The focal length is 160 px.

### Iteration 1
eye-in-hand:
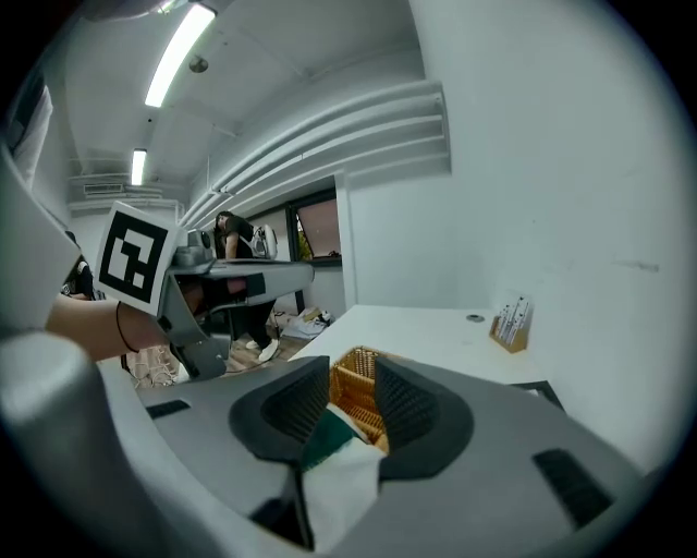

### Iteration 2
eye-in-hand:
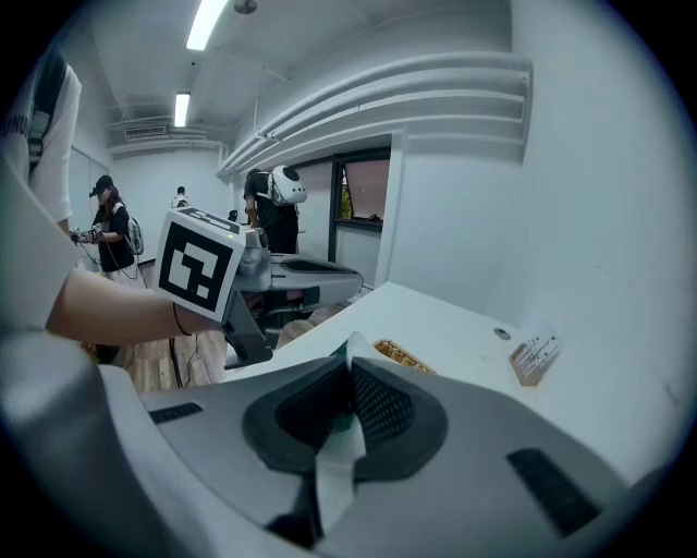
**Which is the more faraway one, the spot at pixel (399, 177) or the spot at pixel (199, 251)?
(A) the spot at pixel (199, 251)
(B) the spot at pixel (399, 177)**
(B) the spot at pixel (399, 177)

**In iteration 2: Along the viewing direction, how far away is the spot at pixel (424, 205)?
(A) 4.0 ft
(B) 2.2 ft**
(A) 4.0 ft

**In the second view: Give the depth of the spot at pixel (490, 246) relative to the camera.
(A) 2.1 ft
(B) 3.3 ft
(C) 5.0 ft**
(B) 3.3 ft

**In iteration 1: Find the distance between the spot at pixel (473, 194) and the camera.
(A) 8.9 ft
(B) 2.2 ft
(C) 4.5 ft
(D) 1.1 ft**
(B) 2.2 ft

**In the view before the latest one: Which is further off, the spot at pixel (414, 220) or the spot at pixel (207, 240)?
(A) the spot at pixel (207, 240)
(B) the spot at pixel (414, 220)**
(B) the spot at pixel (414, 220)

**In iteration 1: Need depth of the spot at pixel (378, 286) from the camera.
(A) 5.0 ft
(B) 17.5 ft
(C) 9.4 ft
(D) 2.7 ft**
(A) 5.0 ft

